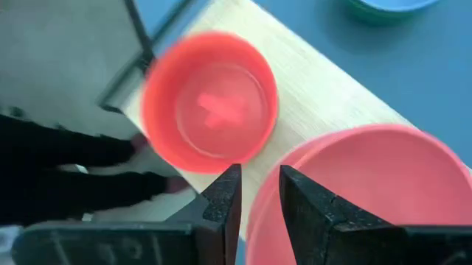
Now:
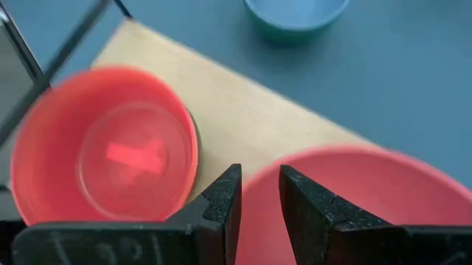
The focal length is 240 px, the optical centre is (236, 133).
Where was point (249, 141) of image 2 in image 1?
[316, 113]
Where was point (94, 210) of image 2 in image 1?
[188, 141]
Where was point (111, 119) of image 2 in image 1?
[209, 74]
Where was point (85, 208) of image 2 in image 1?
[183, 138]
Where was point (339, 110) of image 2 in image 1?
[409, 98]
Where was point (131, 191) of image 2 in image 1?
[216, 133]
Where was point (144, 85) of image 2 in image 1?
[243, 53]
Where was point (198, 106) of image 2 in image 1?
[278, 74]
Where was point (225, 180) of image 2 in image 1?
on the gripper
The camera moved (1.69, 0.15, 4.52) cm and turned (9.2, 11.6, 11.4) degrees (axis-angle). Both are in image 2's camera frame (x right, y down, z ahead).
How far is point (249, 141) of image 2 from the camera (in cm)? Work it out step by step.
In image 1: (316, 113)
Lens distortion: small
With the camera's turn undone = (316, 113) rotated by (-9.2, -11.6, -11.4) degrees = (263, 142)
Shift in x = 263 - 249 = 14 px
Pixels from centre = 263 - 236 = 27 px
Depth = (focal length * move right - pixels from centre * move ahead) / shift = (240 * 1.69 - 27 * 4.52) / 14 = (405.6 - 122.04) / 14 = 283.56 / 14 = 20.3 cm
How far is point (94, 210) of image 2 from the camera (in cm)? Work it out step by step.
In image 1: (188, 141)
Lens distortion: small
With the camera's turn undone = (188, 141) rotated by (-9.2, -11.6, -11.4) degrees = (140, 197)
Shift in x = 140 - 94 = 46 px
Pixels from centre = 140 - 236 = -96 px
Depth = (focal length * move right - pixels from centre * move ahead) / shift = (240 * 1.69 - (-96) * 4.52) / 46 = (405.6 - (-433.92)) / 46 = 839.52 / 46 = 18.3 cm
